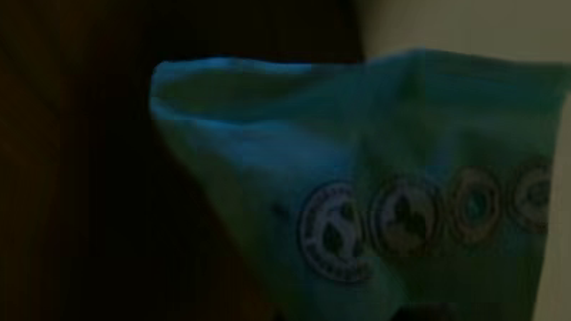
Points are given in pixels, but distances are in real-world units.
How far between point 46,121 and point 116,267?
0.230ft

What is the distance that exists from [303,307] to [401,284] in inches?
0.86

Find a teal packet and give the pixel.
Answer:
(376,206)

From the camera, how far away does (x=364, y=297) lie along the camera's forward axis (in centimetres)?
7.5

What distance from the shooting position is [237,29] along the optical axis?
7.97 inches

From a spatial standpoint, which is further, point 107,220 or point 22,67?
point 107,220

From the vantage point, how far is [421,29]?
23.0 cm

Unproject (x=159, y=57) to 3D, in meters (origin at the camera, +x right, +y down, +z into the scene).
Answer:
(-0.048, -0.040, 0.182)

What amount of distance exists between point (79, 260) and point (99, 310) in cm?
2.8

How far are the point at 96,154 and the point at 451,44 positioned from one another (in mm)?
167

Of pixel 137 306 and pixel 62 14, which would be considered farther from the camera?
pixel 137 306

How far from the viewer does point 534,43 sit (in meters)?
0.188

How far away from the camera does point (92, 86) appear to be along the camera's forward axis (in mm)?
168

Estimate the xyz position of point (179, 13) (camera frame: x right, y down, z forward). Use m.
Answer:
(-0.040, -0.057, 0.181)

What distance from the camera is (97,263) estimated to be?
7.67 inches

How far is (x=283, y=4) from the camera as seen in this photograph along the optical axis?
21.5cm

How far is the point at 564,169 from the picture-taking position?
0.726 feet

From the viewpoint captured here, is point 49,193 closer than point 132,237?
Yes
